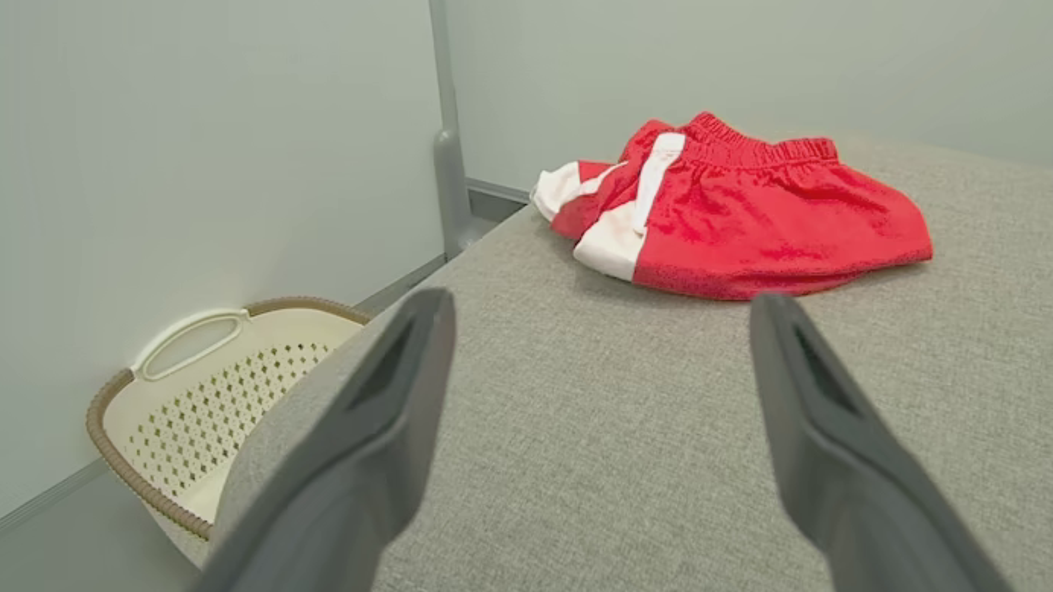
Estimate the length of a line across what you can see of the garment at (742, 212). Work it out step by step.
True span ≈ 22.0 cm
Edge pixels: (546, 173), (931, 250)
Span in the image = sqrt((931 - 546)^2 + (250 - 173)^2) = 393 px
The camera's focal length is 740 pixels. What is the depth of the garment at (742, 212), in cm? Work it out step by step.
Distance from the camera = focal length * true span / span in the image = 740 * 22.0 / 393 = 41.4 cm
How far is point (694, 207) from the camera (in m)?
0.418
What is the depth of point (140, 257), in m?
0.668
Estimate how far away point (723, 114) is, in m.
0.959
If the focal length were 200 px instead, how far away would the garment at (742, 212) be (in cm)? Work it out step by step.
Distance from the camera = focal length * true span / span in the image = 200 * 22.0 / 393 = 11.2 cm
